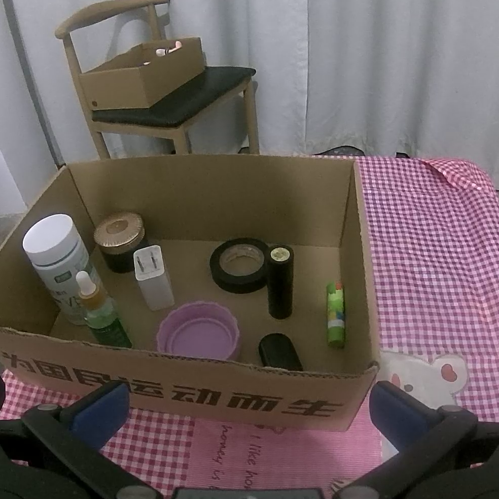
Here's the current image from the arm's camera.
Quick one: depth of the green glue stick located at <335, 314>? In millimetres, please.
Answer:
315 mm
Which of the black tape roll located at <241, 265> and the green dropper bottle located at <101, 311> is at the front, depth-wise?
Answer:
The green dropper bottle
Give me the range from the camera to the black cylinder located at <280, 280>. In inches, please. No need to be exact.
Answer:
12 in
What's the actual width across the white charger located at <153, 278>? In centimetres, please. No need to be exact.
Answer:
3 cm
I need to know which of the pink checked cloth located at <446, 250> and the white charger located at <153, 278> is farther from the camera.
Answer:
The pink checked cloth
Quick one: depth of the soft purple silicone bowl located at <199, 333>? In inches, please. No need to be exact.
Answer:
13 in
